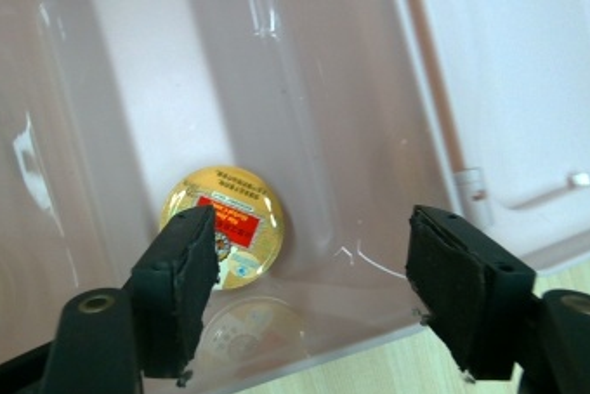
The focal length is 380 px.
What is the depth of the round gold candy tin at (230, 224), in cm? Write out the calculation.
Actual size: about 6.7 cm
Endpoints: (187, 176), (268, 267)
Size in the image = sqrt((268 - 187)^2 + (267 - 176)^2) = 122 px
Depth = focal length * actual size / size in the image = 380 * 6.7 / 122 = 20.9 cm
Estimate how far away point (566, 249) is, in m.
0.147
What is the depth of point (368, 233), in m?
0.250
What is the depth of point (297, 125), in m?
0.242
